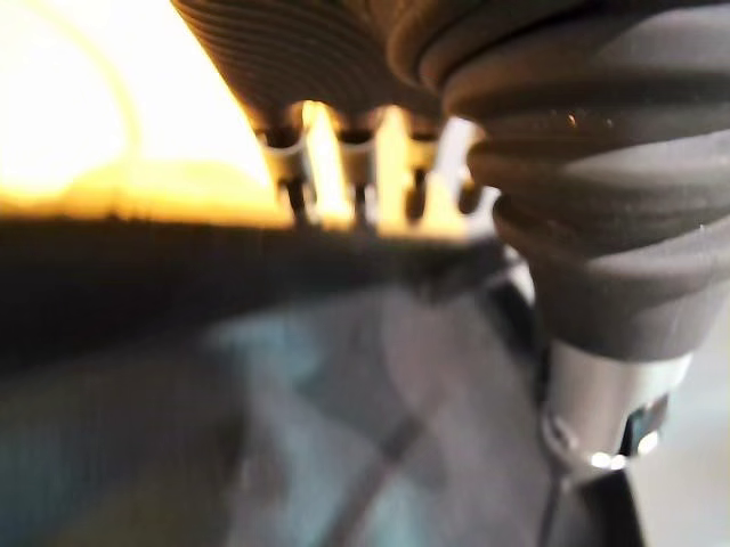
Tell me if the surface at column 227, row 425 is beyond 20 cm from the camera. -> no
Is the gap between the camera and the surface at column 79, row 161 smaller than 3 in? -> no
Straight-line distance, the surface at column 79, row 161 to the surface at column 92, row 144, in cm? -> about 0.7 cm
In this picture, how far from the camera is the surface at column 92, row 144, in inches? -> about 4.4 in
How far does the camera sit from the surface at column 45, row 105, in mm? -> about 106 mm
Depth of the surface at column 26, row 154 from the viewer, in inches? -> about 4.2 in
